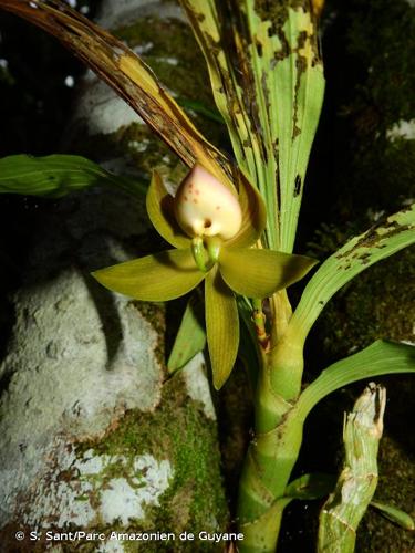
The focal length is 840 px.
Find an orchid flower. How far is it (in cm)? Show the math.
Pixel: (208, 257)
Edge pixels: (155, 173), (232, 365)
Apparent size = sqrt((232 - 155)^2 + (365 - 173)^2) = 207 px
True size ≈ 5.6 cm
Distance from the camera = focal length * true size / apparent size = 840 * 5.6 / 207 = 22.7 cm
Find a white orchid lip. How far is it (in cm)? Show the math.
Pixel: (207, 206)
Edge pixels: (184, 179), (232, 237)
Apparent size = sqrt((232 - 184)^2 + (237 - 179)^2) = 75 px
True size ≈ 1.9 cm
Distance from the camera = focal length * true size / apparent size = 840 * 1.9 / 75 = 21.3 cm
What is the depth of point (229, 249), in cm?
22.6
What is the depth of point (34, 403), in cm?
26.3
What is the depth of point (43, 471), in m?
0.25
